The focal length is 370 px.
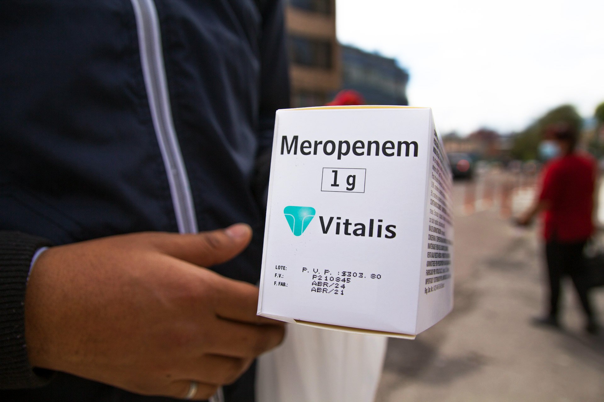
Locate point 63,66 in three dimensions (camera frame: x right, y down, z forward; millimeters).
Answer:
(-385, -218, 598)

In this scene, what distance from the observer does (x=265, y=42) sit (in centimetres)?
99

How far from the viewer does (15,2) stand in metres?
0.58

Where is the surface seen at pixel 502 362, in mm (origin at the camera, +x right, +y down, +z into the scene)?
(1289, 1038, 2377)

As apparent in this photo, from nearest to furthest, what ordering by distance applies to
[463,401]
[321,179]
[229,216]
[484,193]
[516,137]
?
[321,179]
[229,216]
[463,401]
[484,193]
[516,137]

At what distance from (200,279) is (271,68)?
67 centimetres

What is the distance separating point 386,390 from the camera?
2.08m

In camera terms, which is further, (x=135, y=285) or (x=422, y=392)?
(x=422, y=392)

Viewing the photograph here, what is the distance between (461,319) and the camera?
2977 millimetres

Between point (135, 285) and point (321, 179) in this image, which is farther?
point (135, 285)

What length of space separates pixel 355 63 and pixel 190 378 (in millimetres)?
13934

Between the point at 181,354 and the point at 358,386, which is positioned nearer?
the point at 181,354

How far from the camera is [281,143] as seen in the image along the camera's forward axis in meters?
0.43

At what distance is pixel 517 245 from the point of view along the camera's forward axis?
5.61 meters

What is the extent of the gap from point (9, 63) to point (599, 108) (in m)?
12.3

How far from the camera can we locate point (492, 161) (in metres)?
42.1

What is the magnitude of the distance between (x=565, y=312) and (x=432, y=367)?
1717 millimetres

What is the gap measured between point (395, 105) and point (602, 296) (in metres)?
4.19

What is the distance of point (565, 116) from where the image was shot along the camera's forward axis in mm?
32188

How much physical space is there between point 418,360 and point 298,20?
11405 millimetres

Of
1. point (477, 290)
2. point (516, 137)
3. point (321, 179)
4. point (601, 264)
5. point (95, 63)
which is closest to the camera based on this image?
point (321, 179)

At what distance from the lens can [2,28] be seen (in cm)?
58

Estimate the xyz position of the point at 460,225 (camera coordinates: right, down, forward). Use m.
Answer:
(3.06, 0.47, 7.14)
